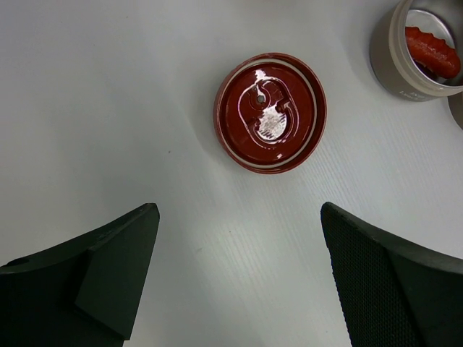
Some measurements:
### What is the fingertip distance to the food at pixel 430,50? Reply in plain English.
The gap between the jaw tips and the food at pixel 430,50 is about 298 mm.

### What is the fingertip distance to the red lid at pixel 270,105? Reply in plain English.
The gap between the jaw tips and the red lid at pixel 270,105 is about 165 mm.

